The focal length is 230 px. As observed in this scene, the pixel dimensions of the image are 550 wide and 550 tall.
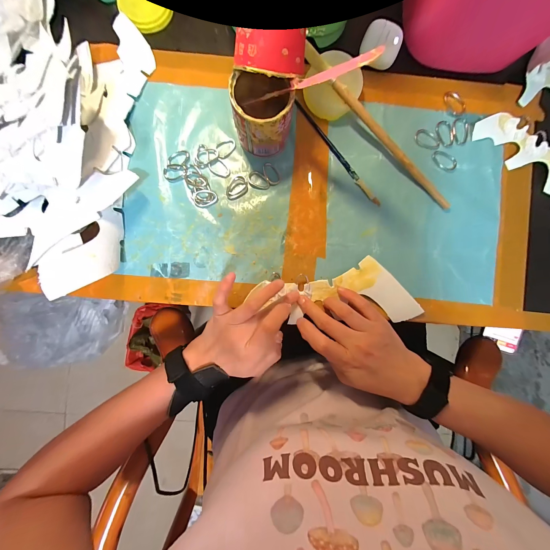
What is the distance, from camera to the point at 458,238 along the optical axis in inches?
11.91

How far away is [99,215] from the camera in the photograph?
260 mm

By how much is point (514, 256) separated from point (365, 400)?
27.1 centimetres

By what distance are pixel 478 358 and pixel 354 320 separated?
1.048 ft

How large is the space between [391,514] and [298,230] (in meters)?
0.271

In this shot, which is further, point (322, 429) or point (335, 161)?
point (335, 161)

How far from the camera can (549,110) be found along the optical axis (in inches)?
12.31

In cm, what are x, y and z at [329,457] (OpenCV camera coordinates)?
(4.6, 15.5, 19.8)

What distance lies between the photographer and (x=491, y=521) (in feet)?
0.523

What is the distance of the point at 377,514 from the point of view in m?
0.171

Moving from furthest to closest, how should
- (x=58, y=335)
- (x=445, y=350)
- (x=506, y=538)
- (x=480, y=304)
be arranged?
(x=58, y=335) > (x=445, y=350) > (x=480, y=304) > (x=506, y=538)

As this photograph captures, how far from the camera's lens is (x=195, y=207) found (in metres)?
0.296

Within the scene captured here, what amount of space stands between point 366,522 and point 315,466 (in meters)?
0.046

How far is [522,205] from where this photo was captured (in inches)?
12.09

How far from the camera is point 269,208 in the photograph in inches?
11.67

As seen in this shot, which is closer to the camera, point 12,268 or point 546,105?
point 12,268

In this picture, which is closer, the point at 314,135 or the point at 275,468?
the point at 275,468

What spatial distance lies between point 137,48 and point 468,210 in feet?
1.497

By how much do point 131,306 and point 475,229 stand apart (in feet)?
3.918

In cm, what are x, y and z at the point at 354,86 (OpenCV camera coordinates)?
(9.4, -22.3, 27.6)

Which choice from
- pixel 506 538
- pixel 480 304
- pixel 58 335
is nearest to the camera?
pixel 506 538

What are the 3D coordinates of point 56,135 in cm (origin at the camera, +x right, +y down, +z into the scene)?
(-20.8, -13.3, 22.2)

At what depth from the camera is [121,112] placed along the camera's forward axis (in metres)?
0.275
